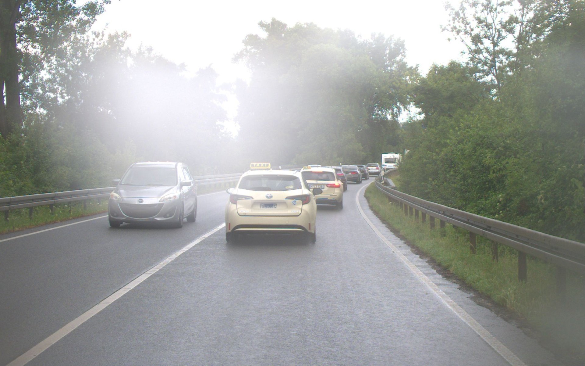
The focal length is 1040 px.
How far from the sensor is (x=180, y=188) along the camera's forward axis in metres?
26.0

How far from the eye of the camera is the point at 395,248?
65.0 feet

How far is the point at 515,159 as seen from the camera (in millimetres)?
22114

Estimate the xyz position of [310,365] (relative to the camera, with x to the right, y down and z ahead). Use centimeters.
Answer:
(16, 143, 806)

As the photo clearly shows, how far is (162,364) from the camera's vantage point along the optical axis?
818 centimetres

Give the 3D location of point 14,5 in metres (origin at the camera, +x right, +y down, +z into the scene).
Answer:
(-15.76, -9.85, 59.54)

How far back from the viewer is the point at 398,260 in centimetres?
1697

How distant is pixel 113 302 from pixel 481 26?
129 ft

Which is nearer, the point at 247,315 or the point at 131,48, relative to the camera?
the point at 247,315

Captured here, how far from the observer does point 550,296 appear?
12.0 m

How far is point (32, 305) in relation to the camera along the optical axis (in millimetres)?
11477

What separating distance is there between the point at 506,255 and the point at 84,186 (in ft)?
77.4

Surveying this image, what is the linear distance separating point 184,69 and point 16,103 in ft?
51.8

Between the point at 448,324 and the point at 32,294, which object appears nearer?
the point at 448,324

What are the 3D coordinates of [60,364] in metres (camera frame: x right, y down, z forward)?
(-1.79, 1.43, 8.12)

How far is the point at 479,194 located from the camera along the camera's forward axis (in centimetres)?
2548

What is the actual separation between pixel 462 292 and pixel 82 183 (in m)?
25.4

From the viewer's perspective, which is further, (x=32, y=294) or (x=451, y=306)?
(x=32, y=294)

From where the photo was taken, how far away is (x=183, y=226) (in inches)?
1026

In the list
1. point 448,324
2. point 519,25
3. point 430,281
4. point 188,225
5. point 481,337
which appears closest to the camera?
point 481,337

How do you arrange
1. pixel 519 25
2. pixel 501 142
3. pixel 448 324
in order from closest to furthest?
1. pixel 448 324
2. pixel 501 142
3. pixel 519 25

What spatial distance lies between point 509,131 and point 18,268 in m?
11.8

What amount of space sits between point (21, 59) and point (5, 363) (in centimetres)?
5166
